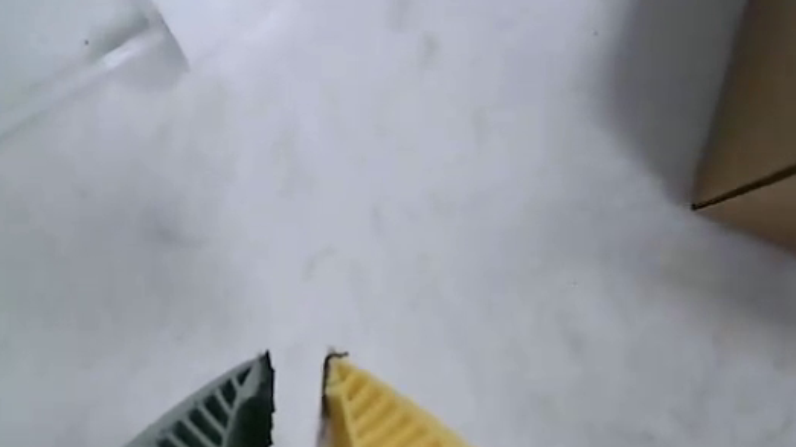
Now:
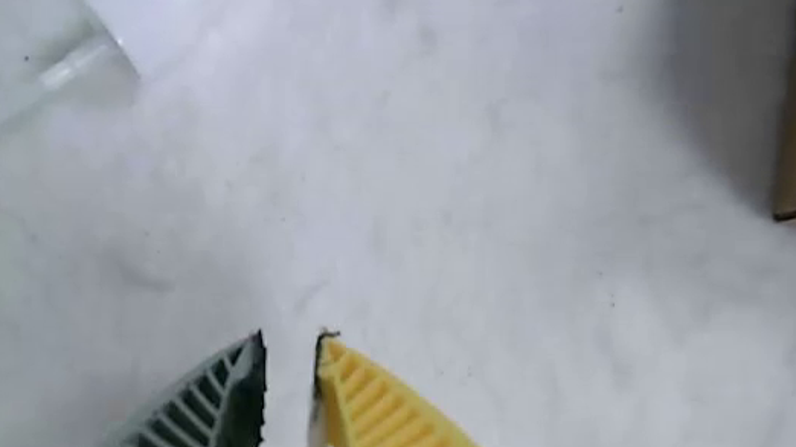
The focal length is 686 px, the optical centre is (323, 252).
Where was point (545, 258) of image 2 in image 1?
[511, 244]
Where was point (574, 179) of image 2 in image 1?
[540, 180]
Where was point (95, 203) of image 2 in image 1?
[138, 172]
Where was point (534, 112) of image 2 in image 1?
[512, 121]
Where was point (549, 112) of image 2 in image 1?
[525, 122]
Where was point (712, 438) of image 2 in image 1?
[636, 400]
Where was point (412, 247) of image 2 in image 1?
[402, 228]
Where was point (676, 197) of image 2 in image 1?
[623, 201]
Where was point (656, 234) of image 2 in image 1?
[604, 231]
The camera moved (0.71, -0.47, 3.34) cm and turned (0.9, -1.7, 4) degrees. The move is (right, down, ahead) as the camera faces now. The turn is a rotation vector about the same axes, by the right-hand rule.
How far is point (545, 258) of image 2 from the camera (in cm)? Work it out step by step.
In image 1: (511, 244)
Lens distortion: small
Without the rotation = (511, 244) rotated by (-0.9, 1.7, -4) degrees = (532, 241)
Disparity in y = 241 - 258 = -17 px
Pixels from centre = 241 - 252 = -11 px
Depth = (focal length * move down - pixels from centre * move ahead) / disparity = (686 * (-0.47) - (-11) * 3.34) / (-17) = (-322.42 - (-36.74)) / (-17) = -285.68 / (-17) = 16.8 cm
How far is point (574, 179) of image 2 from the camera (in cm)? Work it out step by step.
In image 1: (540, 180)
Lens distortion: small
Without the rotation = (540, 180) rotated by (-0.9, 1.7, -4) degrees = (557, 174)
Disparity in x = 557 - 574 = -17 px
Pixels from centre = 557 - 323 = 234 px
Depth = (focal length * move right - pixels from centre * move ahead) / disparity = (686 * 0.71 - 234 * 3.34) / (-17) = (487.06 - 781.56) / (-17) = -294.5 / (-17) = 17.3 cm
